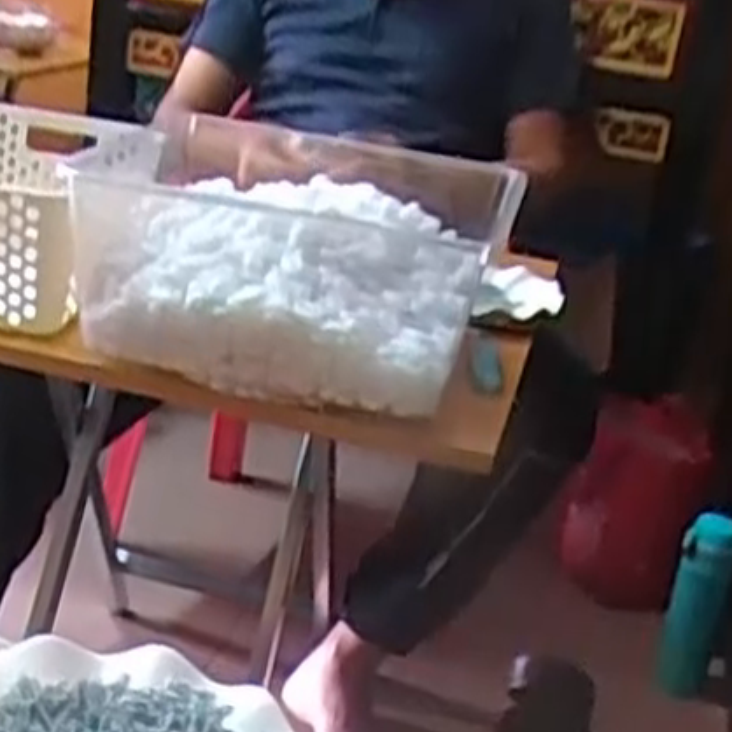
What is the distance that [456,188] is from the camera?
3.872 feet

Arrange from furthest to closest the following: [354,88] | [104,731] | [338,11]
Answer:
[354,88] → [338,11] → [104,731]

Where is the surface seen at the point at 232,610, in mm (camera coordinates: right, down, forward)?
(-161, 293, 1497)

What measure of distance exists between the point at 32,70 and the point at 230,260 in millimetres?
1617

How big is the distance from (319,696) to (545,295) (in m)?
0.555

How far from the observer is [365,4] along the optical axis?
146.9 centimetres

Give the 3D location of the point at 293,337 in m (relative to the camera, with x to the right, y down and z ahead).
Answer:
(-0.049, -0.019, 0.841)

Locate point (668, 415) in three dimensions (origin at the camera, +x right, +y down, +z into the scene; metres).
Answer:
(0.401, 0.067, 1.699)

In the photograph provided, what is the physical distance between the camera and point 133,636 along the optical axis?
1.495m

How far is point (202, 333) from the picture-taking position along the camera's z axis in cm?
85.3

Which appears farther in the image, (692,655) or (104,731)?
(692,655)

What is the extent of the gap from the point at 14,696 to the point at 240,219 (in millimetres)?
462

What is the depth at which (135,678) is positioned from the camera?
1.646ft

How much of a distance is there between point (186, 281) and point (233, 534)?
1072 millimetres

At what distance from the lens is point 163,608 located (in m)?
1.497

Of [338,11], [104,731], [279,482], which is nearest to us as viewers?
[104,731]

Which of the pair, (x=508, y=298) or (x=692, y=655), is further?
(x=692, y=655)

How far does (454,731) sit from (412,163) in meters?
0.661

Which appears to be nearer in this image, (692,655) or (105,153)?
(105,153)

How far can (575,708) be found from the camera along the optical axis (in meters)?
1.374

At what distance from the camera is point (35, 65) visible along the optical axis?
7.544ft

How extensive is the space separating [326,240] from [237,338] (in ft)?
0.326

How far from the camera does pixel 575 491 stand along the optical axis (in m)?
1.652
